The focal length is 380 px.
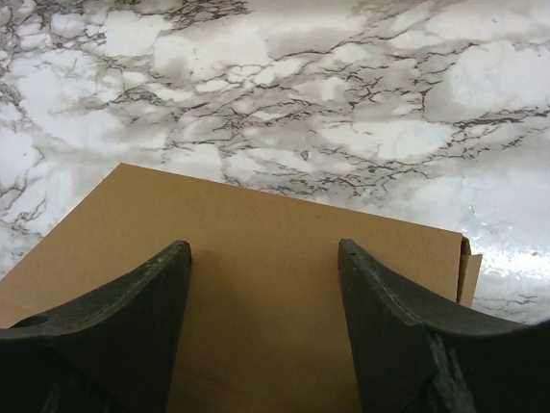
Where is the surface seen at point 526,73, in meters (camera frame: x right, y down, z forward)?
(0.141, -0.074, 0.206)

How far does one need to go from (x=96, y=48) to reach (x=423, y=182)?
0.270 m

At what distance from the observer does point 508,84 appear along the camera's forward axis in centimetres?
20.8

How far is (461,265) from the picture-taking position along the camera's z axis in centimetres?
14.8

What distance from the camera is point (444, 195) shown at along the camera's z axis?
20.6 cm

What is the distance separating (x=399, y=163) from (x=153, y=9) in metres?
0.225

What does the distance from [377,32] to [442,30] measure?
3.9 cm

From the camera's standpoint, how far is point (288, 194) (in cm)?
23.1

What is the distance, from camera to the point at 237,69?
260 mm

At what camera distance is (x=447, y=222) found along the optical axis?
0.203 meters

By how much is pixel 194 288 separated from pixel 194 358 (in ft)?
0.089

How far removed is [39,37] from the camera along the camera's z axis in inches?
12.70

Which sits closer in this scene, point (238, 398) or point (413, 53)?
point (238, 398)

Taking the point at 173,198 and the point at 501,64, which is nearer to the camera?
the point at 173,198

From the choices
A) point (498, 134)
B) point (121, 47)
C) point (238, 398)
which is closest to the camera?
point (238, 398)

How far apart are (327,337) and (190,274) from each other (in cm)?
5.9

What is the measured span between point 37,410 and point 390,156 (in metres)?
0.199

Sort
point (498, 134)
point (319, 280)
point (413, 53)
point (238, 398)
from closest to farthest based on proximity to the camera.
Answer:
point (238, 398), point (319, 280), point (498, 134), point (413, 53)

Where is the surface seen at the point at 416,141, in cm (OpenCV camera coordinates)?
(8.2, -3.7, 21.6)

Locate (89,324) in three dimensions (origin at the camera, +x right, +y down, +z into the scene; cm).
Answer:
(-3.6, 2.3, 7.4)

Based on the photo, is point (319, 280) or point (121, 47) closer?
point (319, 280)

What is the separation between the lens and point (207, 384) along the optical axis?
0.124 meters

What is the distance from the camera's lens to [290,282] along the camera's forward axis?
0.144 meters
